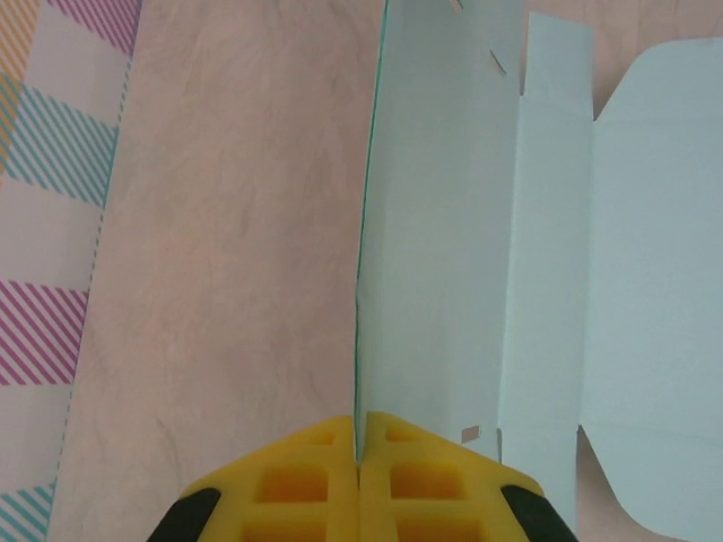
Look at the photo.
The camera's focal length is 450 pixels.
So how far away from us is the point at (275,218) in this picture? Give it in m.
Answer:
0.326 meters.
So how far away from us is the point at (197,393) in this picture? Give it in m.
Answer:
0.328 meters.
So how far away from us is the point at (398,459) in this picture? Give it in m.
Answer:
0.071 meters.
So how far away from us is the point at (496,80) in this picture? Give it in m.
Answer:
0.179 meters.
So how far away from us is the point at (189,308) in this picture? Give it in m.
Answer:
0.350 meters.
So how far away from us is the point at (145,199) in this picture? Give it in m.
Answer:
0.403 meters.
